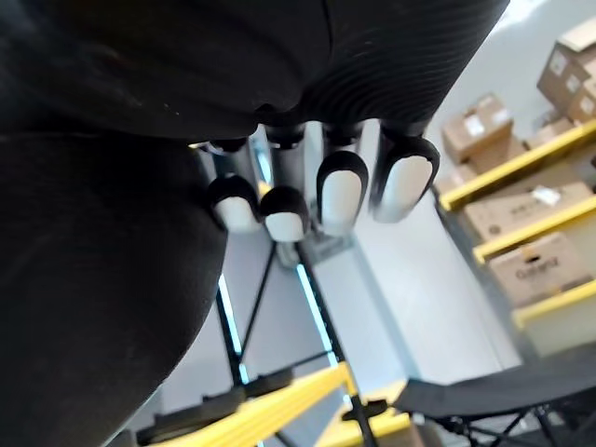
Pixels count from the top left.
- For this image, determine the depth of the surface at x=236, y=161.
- 0.095 metres, roughly.
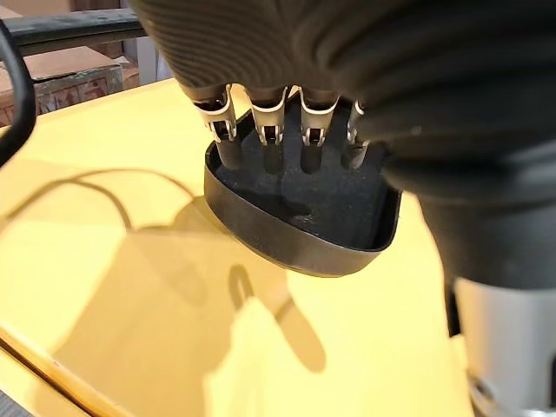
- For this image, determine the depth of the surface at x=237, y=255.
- 0.173 metres, roughly.
